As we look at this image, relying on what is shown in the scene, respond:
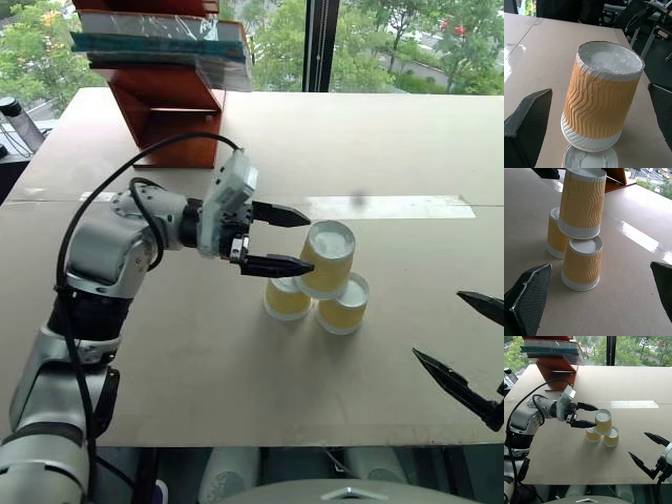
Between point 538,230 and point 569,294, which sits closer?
point 569,294

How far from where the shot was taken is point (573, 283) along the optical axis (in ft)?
0.780

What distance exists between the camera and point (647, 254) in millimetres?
328

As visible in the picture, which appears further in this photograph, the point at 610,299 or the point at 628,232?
the point at 628,232

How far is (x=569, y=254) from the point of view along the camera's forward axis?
0.695 feet

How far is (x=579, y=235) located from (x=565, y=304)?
0.364 ft

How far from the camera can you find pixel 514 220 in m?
0.353

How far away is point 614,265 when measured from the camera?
289 mm

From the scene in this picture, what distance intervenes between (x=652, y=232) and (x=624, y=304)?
257 millimetres

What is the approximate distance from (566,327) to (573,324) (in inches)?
0.44

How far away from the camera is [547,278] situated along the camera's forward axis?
93mm

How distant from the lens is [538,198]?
45.1 cm

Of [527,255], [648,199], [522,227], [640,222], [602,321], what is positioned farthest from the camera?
[648,199]

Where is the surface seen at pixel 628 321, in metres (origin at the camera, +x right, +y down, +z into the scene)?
(0.062, 0.108, 0.211)

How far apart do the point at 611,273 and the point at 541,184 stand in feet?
1.520

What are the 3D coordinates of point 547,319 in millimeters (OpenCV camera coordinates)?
(-59, 98, 199)

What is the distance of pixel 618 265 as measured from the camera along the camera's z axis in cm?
29.0

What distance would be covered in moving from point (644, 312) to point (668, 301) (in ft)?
0.550

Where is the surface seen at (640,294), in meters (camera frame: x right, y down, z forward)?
(0.095, 0.076, 0.247)

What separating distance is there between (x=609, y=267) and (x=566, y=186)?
17.4 cm

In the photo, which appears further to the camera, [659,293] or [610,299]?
[610,299]

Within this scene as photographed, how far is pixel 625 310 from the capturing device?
0.223 m

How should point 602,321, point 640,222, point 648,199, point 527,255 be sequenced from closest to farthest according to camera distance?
point 602,321 → point 527,255 → point 640,222 → point 648,199
